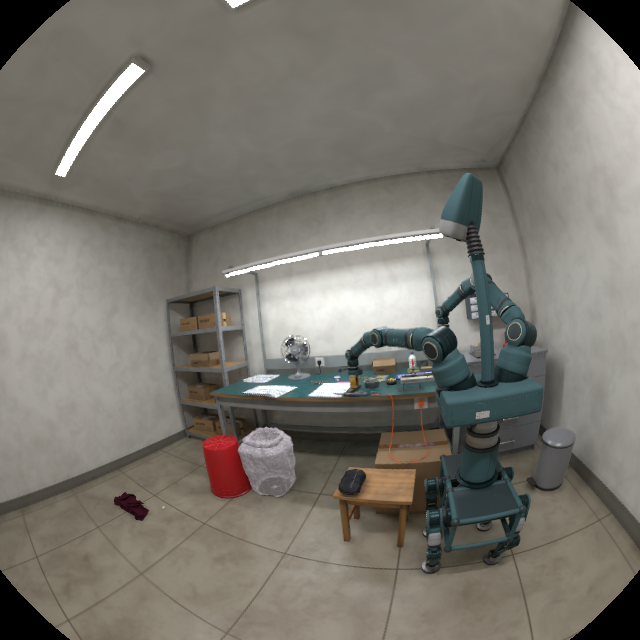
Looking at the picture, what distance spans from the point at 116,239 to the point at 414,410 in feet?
11.39

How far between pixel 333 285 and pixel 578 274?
206.4 centimetres

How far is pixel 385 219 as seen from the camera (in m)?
2.10

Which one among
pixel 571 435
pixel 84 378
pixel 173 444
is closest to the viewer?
pixel 571 435

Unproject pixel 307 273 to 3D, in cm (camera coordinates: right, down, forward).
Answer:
(-12.2, -45.4, 236.1)

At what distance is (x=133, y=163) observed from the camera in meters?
1.22

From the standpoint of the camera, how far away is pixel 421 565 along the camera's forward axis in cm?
67.3

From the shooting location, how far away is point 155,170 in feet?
4.62

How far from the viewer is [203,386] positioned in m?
2.52

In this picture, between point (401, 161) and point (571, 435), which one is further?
point (401, 161)

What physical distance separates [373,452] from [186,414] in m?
2.24

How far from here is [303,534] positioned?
3.440ft

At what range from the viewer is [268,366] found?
2.47m

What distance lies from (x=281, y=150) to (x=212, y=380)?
2.63 metres

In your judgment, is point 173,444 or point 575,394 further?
point 173,444

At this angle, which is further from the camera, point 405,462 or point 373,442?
point 373,442

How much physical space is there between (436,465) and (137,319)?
2.91 metres

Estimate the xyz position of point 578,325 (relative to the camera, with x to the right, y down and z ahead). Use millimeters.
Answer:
(1748, 37, 988)

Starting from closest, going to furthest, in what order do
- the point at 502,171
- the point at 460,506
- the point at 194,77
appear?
the point at 460,506, the point at 194,77, the point at 502,171

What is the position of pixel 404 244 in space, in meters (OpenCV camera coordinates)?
(0.765, -0.684, 2.056)

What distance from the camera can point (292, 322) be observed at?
2.42m

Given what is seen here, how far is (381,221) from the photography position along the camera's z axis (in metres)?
2.11

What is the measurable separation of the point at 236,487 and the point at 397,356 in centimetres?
170.3
